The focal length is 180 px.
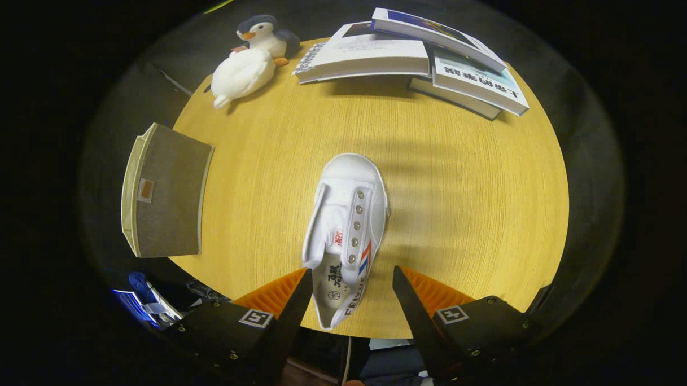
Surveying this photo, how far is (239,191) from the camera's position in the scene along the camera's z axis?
0.285 meters

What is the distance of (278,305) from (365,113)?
0.300 meters

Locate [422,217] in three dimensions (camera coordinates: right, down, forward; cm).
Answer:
(10.2, 3.6, 22.3)

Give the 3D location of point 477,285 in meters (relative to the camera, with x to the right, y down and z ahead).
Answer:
(0.194, 0.154, 0.183)

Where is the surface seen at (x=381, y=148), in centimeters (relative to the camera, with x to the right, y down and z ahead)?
(5.4, -7.3, 25.4)

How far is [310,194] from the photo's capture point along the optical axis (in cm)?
25.8

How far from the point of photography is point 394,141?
253 millimetres

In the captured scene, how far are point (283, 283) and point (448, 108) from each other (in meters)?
0.352

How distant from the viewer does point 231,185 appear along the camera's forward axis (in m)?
0.292

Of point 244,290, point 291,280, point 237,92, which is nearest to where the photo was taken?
point 291,280

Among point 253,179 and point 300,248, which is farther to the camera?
point 253,179

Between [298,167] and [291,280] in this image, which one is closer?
[291,280]

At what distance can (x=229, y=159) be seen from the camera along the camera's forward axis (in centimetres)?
30.7

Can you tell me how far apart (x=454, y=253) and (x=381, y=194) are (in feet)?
0.453

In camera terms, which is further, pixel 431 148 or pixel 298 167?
pixel 298 167

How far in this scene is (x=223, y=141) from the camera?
1.062 feet

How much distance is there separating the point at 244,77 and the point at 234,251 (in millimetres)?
380

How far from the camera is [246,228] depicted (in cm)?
26.8

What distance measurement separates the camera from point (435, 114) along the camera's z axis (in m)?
0.249

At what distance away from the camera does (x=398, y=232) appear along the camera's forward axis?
0.737 feet

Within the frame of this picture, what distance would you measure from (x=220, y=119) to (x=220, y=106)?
0.060 m

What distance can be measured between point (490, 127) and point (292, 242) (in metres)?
0.389

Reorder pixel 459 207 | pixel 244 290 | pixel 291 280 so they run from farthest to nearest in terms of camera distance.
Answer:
pixel 244 290
pixel 459 207
pixel 291 280
